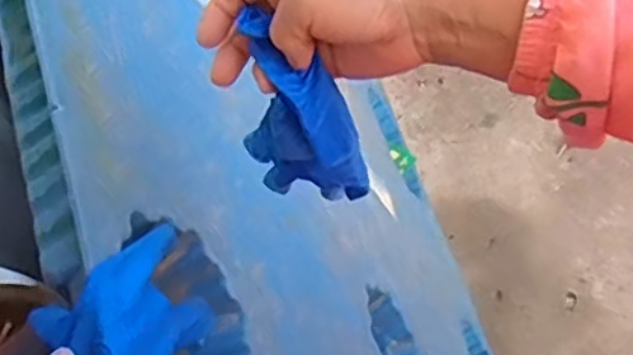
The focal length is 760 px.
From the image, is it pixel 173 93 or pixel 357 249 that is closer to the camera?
pixel 173 93

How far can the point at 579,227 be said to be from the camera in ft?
4.45

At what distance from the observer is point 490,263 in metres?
1.36

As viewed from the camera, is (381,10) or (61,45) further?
(61,45)

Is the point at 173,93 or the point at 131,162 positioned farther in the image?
the point at 173,93

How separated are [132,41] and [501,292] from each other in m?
0.92

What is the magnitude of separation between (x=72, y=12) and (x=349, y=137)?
246 millimetres

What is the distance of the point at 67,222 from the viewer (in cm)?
46.5

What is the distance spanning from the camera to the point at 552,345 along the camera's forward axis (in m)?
1.30

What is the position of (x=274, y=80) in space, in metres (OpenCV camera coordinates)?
(-0.023, -0.053, 0.416)

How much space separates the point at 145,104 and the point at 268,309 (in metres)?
0.19

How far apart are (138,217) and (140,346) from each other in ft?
0.36

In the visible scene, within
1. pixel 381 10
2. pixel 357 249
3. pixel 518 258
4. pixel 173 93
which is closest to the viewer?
pixel 381 10

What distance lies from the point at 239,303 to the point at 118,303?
0.15 metres

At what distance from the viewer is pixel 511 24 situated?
0.35m

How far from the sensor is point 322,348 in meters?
0.69

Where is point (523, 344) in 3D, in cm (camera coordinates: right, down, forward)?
(36.0, 29.1, 130.0)

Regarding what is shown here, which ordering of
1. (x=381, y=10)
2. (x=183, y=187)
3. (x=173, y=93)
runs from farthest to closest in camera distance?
1. (x=173, y=93)
2. (x=183, y=187)
3. (x=381, y=10)

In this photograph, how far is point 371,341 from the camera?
789mm

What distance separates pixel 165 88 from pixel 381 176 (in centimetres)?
58.1

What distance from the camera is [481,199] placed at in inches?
55.22

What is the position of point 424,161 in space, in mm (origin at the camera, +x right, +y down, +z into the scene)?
(205, -30, 1429)

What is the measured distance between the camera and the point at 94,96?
53.5 cm
